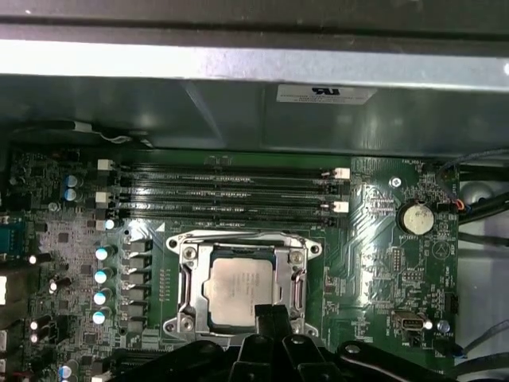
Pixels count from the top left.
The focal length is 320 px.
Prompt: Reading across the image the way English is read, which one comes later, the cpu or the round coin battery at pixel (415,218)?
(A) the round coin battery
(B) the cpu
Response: (A)

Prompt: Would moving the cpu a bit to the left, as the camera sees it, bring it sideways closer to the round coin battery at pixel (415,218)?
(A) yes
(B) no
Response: (B)

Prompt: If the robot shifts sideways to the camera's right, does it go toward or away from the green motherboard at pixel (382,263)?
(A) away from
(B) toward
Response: (B)

